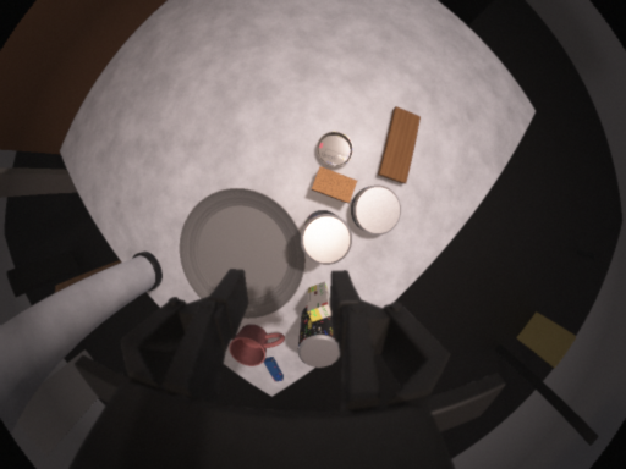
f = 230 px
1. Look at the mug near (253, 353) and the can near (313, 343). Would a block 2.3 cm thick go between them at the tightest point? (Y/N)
Y
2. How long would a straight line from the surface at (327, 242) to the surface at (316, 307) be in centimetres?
11.0
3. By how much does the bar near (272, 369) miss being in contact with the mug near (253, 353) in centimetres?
3.1
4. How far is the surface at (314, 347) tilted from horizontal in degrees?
0
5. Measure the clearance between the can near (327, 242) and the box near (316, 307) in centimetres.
6.7
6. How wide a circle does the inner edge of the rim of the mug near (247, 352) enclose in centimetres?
6.7
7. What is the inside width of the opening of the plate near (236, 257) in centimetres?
24.0
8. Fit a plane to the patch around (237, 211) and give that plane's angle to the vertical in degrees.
88
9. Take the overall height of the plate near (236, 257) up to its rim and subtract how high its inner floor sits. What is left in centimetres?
2.4
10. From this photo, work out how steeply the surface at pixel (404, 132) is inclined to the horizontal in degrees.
0
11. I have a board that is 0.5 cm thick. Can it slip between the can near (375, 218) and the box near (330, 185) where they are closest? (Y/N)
Y
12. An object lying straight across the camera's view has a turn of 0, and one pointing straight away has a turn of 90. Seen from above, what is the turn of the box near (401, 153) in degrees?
75
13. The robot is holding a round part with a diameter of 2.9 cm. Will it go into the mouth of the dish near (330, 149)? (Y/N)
Y
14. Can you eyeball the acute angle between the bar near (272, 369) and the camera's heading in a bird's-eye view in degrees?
17
